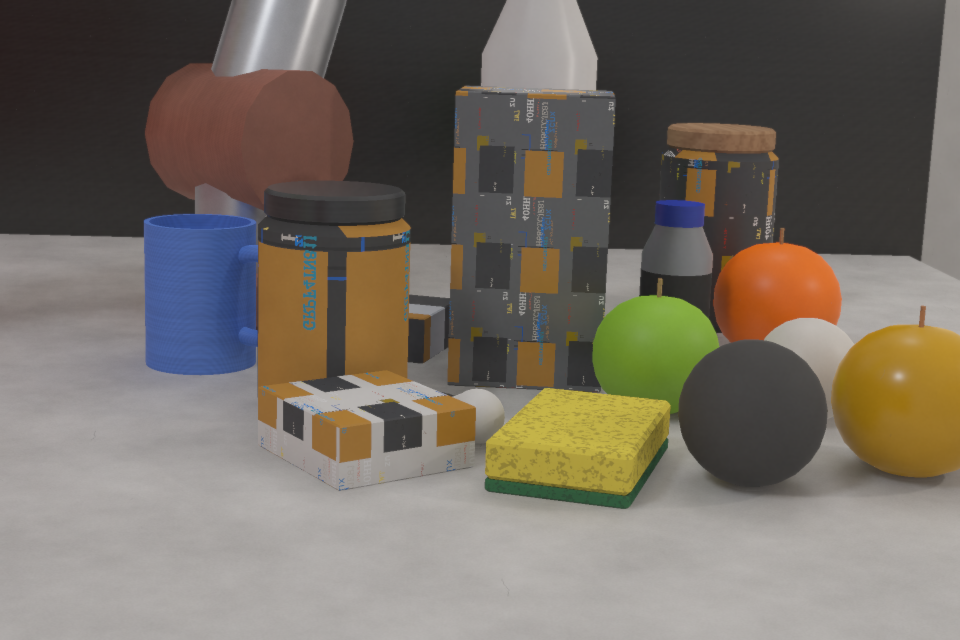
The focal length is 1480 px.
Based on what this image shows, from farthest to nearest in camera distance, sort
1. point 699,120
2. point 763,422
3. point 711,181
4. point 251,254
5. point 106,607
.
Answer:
point 699,120
point 711,181
point 251,254
point 763,422
point 106,607

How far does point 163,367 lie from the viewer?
0.86 metres

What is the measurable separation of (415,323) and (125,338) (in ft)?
0.64

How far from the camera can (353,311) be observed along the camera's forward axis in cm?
75.4

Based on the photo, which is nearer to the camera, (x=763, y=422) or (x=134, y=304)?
(x=763, y=422)

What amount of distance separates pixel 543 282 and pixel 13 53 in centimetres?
69.2

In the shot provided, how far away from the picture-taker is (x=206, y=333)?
856 mm

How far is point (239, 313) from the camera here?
34.10 inches

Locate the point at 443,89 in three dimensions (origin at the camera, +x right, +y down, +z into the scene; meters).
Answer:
(-0.033, -0.210, 1.342)

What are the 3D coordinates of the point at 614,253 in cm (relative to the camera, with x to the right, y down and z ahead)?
(12.4, -6.1, 135.5)

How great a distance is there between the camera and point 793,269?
91.3cm

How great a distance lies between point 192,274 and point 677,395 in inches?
11.25

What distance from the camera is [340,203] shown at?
2.441ft

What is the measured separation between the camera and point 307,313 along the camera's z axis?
2.470 feet

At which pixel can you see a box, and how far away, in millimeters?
[529, 236], 835 millimeters

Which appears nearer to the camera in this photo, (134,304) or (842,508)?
(842,508)

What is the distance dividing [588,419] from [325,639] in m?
0.23

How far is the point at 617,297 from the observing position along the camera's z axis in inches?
44.99
